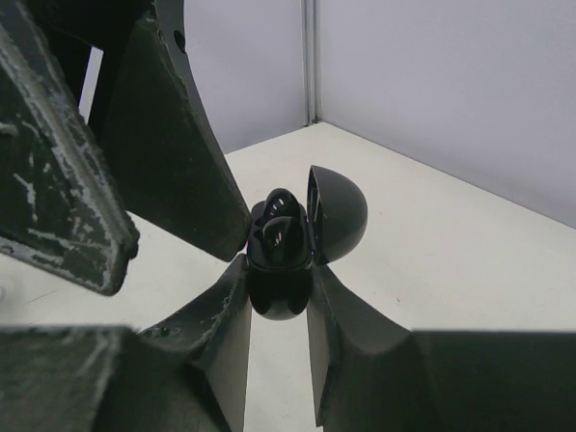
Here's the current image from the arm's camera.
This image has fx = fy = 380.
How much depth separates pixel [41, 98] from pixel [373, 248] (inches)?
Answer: 17.5 inches.
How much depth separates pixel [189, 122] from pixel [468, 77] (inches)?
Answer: 18.6 inches.
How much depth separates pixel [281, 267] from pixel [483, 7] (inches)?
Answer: 16.8 inches.
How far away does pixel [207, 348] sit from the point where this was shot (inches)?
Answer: 2.5 inches.
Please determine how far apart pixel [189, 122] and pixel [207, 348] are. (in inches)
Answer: 3.1 inches.
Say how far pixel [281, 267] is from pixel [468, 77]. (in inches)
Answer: 23.9 inches.
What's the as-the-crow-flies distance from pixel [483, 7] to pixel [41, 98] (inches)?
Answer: 25.1 inches.
